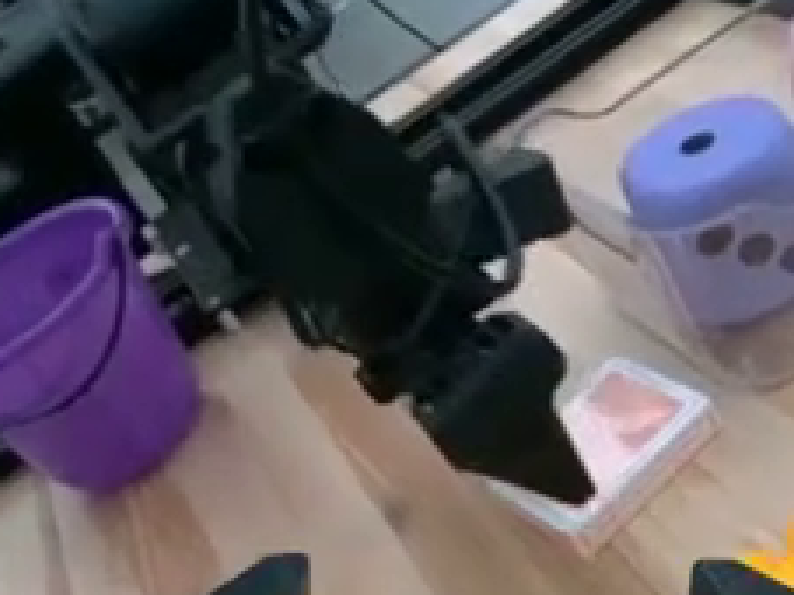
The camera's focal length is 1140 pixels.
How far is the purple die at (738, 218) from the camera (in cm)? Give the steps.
Real size ~ 10.4 cm
Edge pixels: (686, 113), (783, 307)
Size in pixels = sqrt((783 - 686)**2 + (307 - 113)**2) = 217 px
Depth = focal length * real size / size in pixels = 1140 * 10.4 / 217 = 54.6 cm
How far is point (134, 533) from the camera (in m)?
0.682
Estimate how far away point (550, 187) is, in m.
0.463
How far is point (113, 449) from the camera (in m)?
0.690
